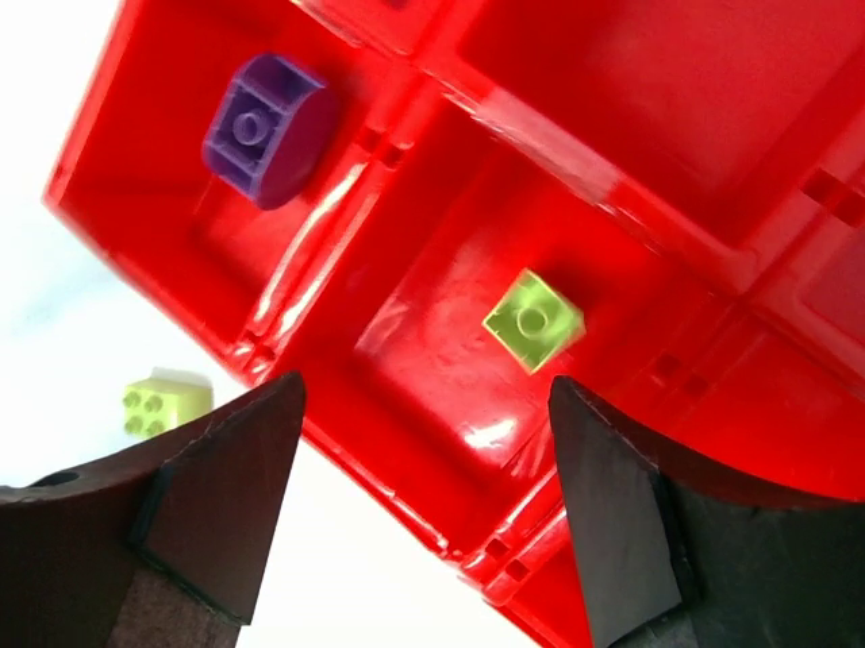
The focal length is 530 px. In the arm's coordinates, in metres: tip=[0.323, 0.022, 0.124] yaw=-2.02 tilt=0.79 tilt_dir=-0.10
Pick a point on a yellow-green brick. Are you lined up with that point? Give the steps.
Yellow-green brick: pixel (535, 323)
Spot straight below the gripper: (495, 338)
Gap right in the image ~ 0.018 m
Gap up in the image ~ 0.007 m
Image right, in the arm's axes = (cos(yaw), sin(yaw)) = (cos(-2.02), sin(-2.02)) = (-0.434, -0.901)
Image up, in the arm's axes = (-sin(yaw), cos(yaw)) = (0.901, -0.434)
Move = gap right * image right + gap up * image up = 0.018 * (-0.434, -0.901) + 0.007 * (0.901, -0.434) = (-0.002, -0.019) m
New position = tip + move = (0.323, 0.022) + (-0.002, -0.019) = (0.321, 0.003) m
Distance to move = sqrt((-0.002)**2 + (-0.019)**2) = 0.019 m
Lined up (within 0.02 m)? 0.019 < 0.02, so yes
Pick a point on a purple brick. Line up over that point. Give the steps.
Purple brick: pixel (275, 124)
Spot straight below the gripper: (495, 338)
Gap right in the image ~ -0.090 m
Gap up in the image ~ 0.089 m
Image right, in the arm's axes = (cos(yaw), sin(yaw)) = (cos(-2.02), sin(-2.02)) = (-0.434, -0.901)
Image up, in the arm's axes = (-sin(yaw), cos(yaw)) = (0.901, -0.434)
Move = gap right * image right + gap up * image up = -0.090 * (-0.434, -0.901) + 0.089 * (0.901, -0.434) = (0.119, 0.042) m
New position = tip + move = (0.323, 0.022) + (0.119, 0.042) = (0.442, 0.064) m
Distance to move = sqrt(0.119**2 + 0.042**2) = 0.126 m
Lined up before moving (within 0.02 m)? 0.126 >= 0.02, so no
